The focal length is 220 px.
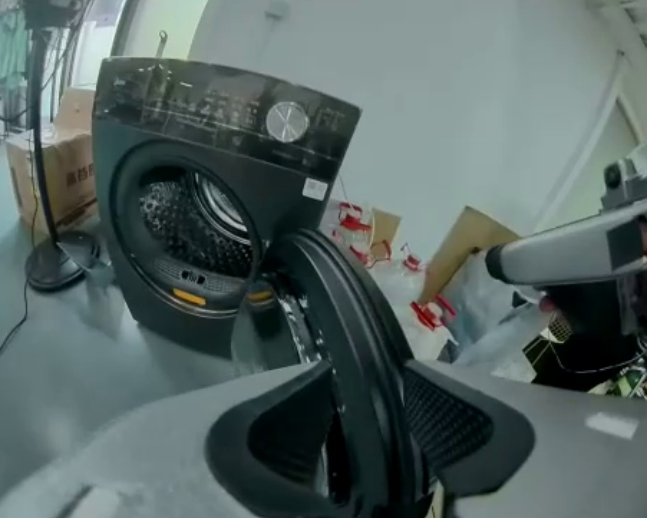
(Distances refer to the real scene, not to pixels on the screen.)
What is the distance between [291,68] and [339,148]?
851 millimetres

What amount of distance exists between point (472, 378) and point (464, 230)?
1364mm

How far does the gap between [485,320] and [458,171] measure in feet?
2.73

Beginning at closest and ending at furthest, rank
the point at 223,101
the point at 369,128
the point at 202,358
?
the point at 223,101 → the point at 202,358 → the point at 369,128

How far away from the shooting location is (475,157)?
36.20 inches

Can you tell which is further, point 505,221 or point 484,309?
point 505,221

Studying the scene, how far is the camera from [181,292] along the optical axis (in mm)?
584

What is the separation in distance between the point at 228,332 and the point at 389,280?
2.064ft

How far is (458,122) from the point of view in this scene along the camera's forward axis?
2.770ft

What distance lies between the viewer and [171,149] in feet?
1.14

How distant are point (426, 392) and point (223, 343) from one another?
70.3 cm

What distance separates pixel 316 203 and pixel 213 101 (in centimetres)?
25.0

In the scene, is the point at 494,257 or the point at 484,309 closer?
the point at 494,257

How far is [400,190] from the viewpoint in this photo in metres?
1.08

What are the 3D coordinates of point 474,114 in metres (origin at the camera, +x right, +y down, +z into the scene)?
(0.728, -0.746, 0.803)

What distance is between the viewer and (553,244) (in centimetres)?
6.6

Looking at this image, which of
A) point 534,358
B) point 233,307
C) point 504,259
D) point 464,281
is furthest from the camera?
point 534,358

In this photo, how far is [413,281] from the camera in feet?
2.96

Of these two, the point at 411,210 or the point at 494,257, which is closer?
the point at 494,257

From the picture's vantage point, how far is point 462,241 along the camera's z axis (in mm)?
1199

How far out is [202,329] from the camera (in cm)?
62.7

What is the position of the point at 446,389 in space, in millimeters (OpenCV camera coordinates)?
(50, 57, 74)

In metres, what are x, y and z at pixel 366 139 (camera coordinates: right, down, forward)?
(0.194, -0.583, 0.962)
